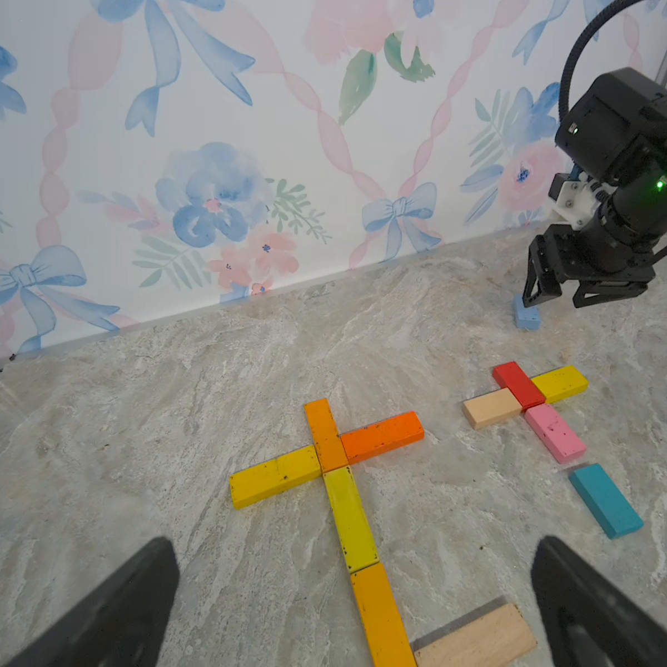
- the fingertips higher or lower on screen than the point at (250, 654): Higher
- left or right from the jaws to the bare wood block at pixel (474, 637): Right
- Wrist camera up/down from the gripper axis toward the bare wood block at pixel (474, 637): Down
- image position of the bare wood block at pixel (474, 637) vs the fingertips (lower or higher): Lower
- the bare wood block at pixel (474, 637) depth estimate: 0.280 metres
